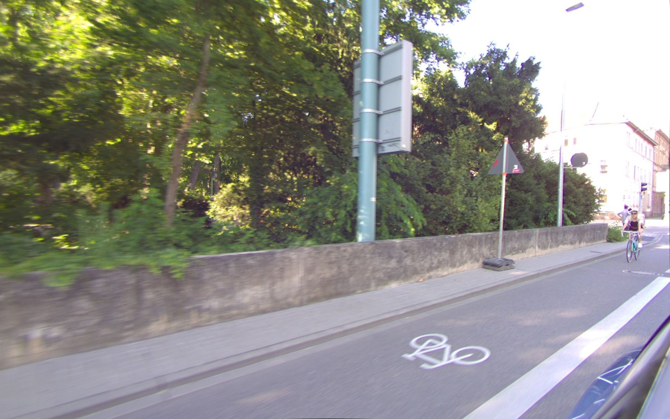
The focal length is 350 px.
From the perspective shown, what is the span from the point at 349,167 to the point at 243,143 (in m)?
2.71

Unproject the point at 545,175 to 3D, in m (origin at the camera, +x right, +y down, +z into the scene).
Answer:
(9.75, -1.33, 15.72)

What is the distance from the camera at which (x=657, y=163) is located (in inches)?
2299

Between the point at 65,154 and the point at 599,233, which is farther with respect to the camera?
the point at 599,233

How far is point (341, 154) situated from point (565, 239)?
848 centimetres

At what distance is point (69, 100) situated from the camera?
6740 mm

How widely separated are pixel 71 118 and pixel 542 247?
12632 millimetres

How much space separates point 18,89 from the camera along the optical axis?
5405mm

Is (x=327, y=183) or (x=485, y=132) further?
(x=485, y=132)

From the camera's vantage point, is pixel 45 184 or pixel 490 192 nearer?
pixel 45 184

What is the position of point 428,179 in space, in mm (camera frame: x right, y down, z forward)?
(2765, -704, 9777)

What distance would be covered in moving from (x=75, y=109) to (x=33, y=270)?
16.8 feet

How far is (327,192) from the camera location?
816cm

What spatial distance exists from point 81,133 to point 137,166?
3.76ft

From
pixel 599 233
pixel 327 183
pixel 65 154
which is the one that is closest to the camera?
pixel 65 154

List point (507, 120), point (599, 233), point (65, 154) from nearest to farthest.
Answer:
point (65, 154) < point (507, 120) < point (599, 233)

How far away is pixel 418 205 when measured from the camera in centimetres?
873

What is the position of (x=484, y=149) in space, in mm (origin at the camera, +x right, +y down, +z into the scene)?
(5223, -1834, 11771)

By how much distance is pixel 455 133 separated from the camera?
1158 cm

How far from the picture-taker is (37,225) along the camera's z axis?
6.38 meters

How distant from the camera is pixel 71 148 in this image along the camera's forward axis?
22.7 ft

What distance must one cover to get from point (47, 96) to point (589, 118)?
54.7 m

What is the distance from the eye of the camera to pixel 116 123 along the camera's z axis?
7.67 metres
